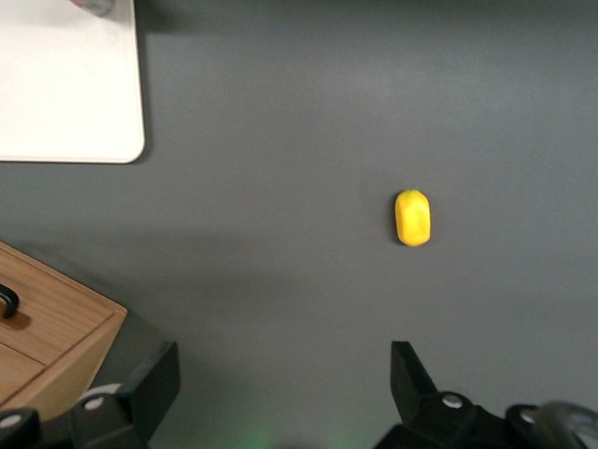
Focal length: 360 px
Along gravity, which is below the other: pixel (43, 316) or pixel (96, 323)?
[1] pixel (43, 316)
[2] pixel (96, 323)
[2]
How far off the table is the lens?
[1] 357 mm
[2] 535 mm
[2]
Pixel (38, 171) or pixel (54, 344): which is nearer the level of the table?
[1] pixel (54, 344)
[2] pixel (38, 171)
[2]
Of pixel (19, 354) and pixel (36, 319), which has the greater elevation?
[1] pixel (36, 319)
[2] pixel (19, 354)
[2]
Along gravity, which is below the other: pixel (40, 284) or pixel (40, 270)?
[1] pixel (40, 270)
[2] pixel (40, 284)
[1]
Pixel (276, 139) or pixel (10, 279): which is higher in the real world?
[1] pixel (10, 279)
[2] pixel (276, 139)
[1]
